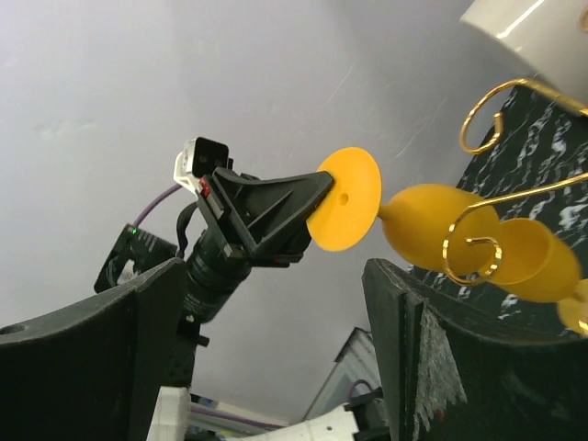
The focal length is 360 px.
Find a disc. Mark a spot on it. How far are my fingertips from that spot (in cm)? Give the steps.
Where the fingertips would meet: at (274, 264), depth ≈ 14.9 cm
Disc: at (344, 218), depth ≈ 25.1 cm
Ahead = object depth - fingertip depth = 25.1 - 14.9 = 10.2 cm
Right of the fingertips ≈ 4.2 cm
Down from the fingertips ≈ -2.1 cm
Straight-line distance = sqrt(ahead^2 + right^2 + down^2) = sqrt(10.2^2 + 4.2^2 + (-2.1)^2) = 11.2 cm
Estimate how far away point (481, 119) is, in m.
0.77
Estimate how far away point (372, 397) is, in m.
0.51
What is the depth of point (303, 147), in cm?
69.6
